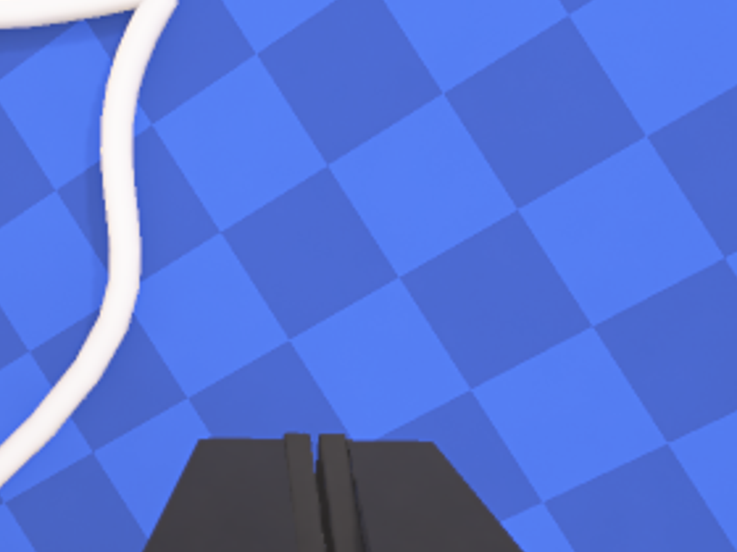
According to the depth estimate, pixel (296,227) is 20.5 cm from the camera.
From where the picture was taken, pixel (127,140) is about 20.1 cm away.
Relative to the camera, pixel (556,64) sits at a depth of 19.3 cm.
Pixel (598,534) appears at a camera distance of 21.1 cm.
